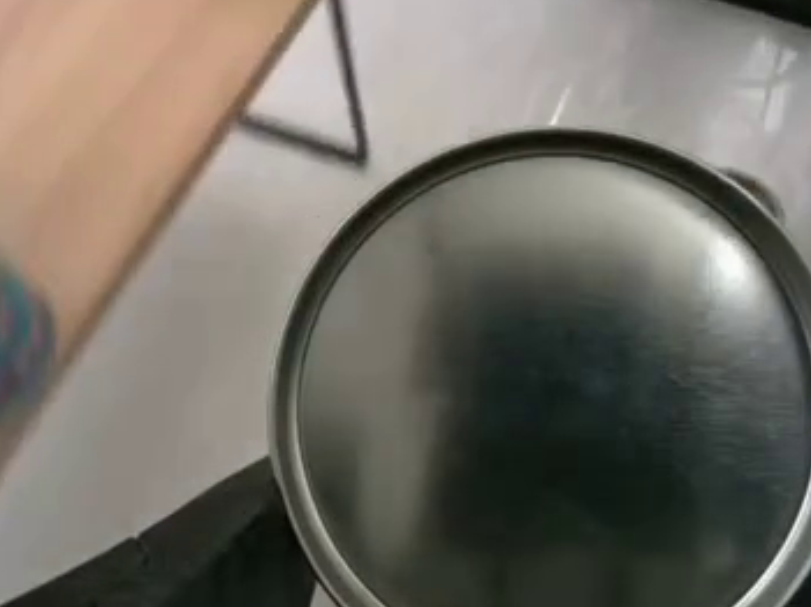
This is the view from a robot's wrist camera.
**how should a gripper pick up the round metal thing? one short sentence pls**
Grip it by the raised rim, since the flat face is smooth and could slip.

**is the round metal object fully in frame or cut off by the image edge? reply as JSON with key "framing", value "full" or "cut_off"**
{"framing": "cut_off"}

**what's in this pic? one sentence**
A close view of a shiny round metal object with a raised rim, over a pale floor, with a light wooden surface and a dark metal leg at upper left and dark material at the bottom.

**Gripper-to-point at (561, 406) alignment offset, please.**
0.001 metres right and 0.017 metres up

